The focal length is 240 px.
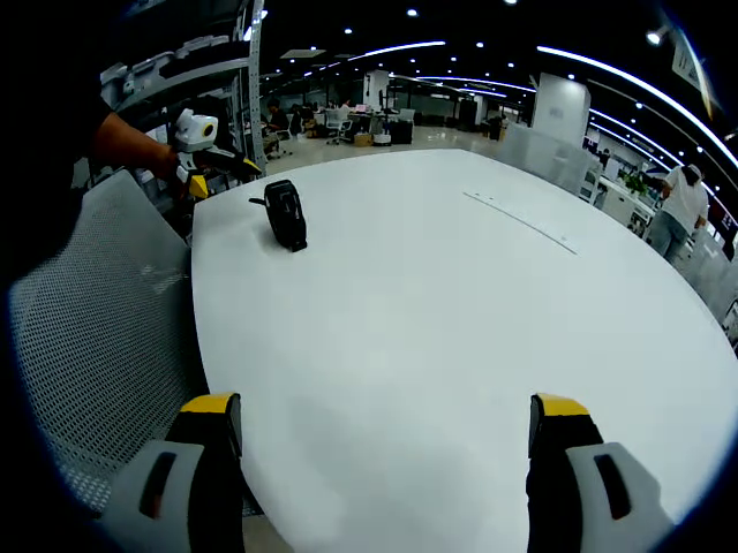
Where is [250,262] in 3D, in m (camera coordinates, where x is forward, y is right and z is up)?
(0.322, -0.185, 0.032)

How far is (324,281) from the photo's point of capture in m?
0.295

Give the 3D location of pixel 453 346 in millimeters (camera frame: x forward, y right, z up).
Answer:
(229, 75, -62)

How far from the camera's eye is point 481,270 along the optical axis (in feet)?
1.054

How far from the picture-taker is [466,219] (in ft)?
1.440

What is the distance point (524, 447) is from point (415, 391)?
11.5 cm

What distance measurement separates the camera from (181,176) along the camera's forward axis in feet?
0.877

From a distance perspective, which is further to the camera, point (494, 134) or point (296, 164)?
point (494, 134)

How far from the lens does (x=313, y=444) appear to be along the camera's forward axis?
0.510 ft

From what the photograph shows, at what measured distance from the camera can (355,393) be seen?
192mm

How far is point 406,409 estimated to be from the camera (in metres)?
0.182

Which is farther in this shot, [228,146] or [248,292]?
[228,146]

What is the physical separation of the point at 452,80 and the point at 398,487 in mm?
7209

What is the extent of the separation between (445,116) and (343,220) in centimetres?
654.1

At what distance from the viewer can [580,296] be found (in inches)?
11.28

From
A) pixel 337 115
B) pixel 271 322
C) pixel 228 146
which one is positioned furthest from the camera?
pixel 337 115

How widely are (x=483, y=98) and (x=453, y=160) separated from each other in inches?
248.70
